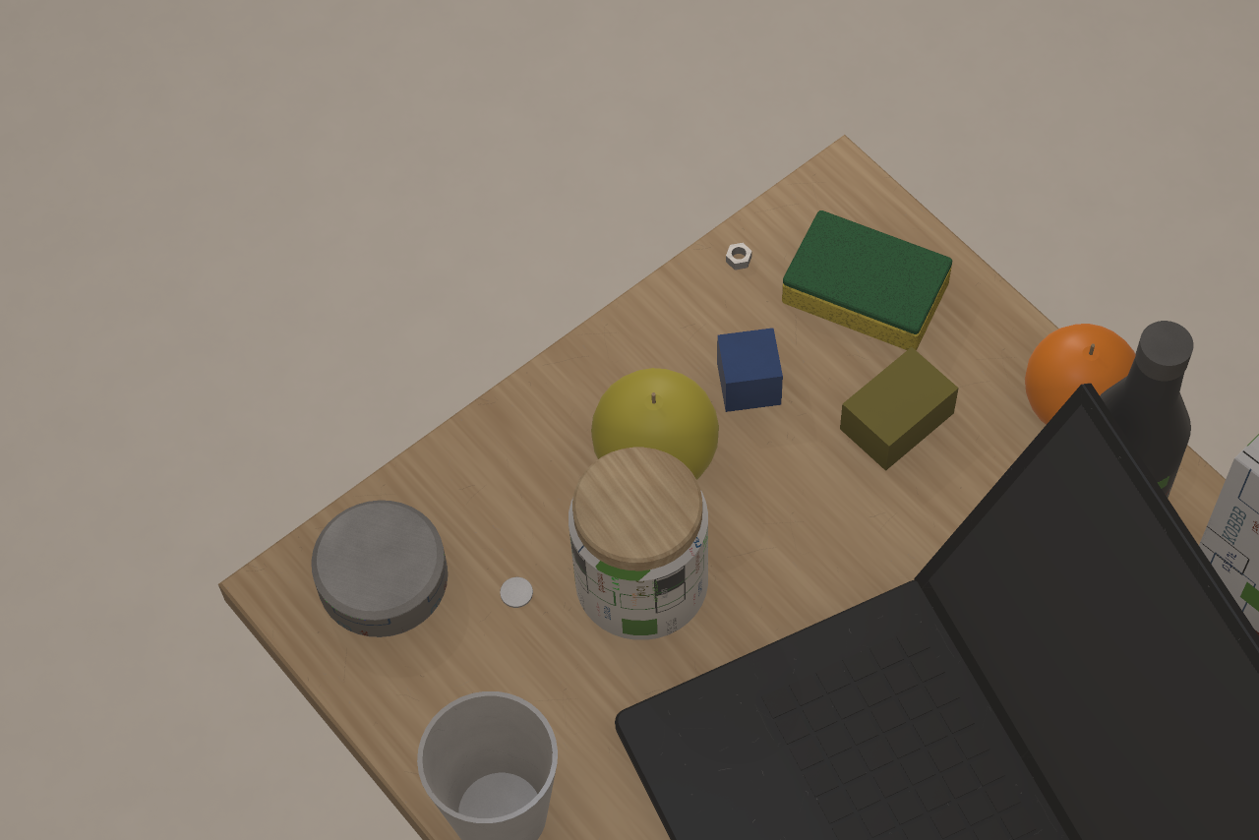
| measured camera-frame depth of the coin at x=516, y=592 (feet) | 5.0 |
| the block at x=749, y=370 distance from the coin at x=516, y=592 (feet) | 0.7 |
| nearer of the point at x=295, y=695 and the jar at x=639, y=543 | jar at x=639, y=543 |
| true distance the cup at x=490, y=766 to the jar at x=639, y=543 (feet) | 0.6 |
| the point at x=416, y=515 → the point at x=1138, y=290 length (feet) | 4.7 |
